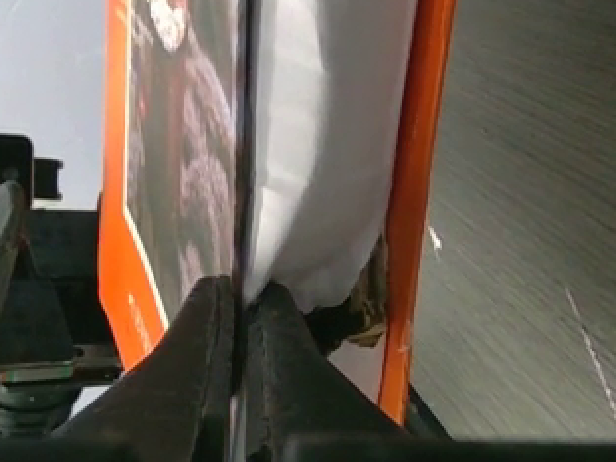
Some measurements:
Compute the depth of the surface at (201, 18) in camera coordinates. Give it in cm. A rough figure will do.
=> 16
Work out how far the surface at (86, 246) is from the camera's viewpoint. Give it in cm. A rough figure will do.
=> 39
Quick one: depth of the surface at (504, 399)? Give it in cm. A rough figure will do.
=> 33
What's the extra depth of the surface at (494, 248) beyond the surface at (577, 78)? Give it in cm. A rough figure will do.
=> 7
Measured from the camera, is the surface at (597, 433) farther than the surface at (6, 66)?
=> No.
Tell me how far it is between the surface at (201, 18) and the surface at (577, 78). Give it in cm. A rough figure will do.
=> 11
